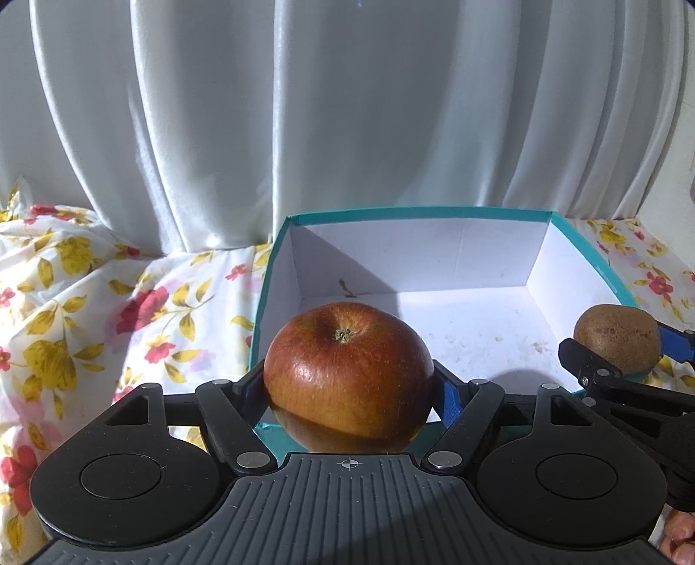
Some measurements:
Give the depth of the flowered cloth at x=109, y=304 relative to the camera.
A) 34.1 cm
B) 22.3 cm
A)
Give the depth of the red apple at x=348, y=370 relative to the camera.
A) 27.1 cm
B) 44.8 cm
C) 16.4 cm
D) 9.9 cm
D)
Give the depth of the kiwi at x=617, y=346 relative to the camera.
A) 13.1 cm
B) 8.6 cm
A)
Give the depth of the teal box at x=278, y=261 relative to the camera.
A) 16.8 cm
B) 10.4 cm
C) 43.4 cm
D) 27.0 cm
D)
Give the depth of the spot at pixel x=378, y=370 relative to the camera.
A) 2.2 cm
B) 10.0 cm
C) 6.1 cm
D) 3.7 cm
B)
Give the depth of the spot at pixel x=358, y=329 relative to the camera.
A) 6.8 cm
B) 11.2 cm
B)
